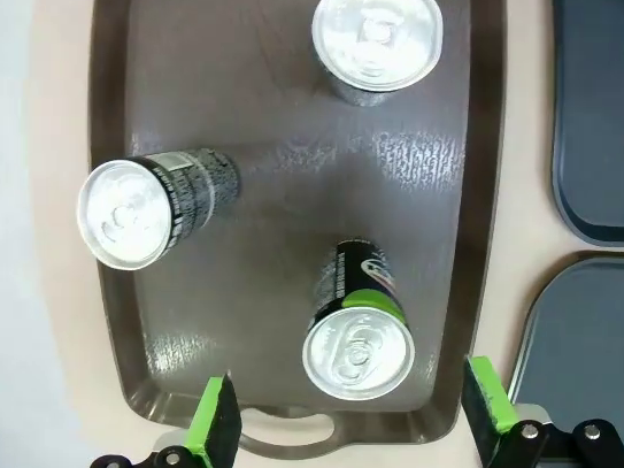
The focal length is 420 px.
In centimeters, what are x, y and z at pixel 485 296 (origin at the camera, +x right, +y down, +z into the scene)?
(13.5, 4.8, 30.4)

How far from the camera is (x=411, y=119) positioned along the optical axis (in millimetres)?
272

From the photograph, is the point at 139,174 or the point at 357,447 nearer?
the point at 139,174

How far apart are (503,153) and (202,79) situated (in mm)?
221

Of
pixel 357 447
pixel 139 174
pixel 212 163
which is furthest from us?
pixel 357 447

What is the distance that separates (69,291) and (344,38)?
0.322 metres

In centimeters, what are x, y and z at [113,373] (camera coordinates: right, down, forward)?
(-19.3, 13.2, 35.5)

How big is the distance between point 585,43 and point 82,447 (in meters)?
0.645

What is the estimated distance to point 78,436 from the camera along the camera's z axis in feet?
1.288

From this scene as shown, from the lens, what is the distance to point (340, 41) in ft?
0.510

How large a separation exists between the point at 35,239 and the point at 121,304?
111mm

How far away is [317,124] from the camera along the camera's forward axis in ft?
0.914

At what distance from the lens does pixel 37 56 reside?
28.0 centimetres

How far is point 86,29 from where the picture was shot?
0.272 meters

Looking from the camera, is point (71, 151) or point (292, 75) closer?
point (292, 75)

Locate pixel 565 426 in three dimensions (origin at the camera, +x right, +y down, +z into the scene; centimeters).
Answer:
(25.4, 19.0, 33.1)

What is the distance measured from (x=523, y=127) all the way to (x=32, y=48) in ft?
1.320

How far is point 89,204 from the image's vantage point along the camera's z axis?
0.601 feet

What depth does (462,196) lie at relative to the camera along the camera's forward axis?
0.283 m

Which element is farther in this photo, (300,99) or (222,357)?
(222,357)

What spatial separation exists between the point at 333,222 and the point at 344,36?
0.158 meters

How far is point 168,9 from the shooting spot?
0.866 ft

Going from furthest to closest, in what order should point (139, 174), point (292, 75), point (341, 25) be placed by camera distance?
point (292, 75) → point (139, 174) → point (341, 25)
